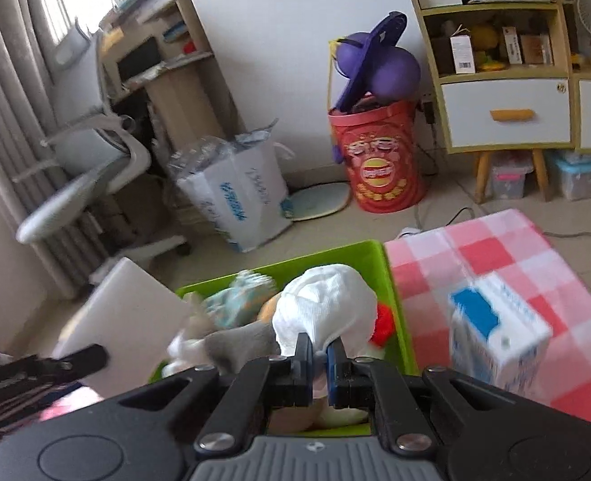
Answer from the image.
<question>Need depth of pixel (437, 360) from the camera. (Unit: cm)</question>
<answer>26.7 cm</answer>
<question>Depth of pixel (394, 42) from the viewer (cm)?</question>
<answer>85.4 cm</answer>
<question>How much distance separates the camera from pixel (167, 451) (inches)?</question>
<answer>1.9 in</answer>
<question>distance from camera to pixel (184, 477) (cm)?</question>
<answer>4.4 cm</answer>
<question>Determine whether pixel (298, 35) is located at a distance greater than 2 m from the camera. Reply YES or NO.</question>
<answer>NO</answer>
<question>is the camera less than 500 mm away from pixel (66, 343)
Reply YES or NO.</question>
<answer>YES</answer>
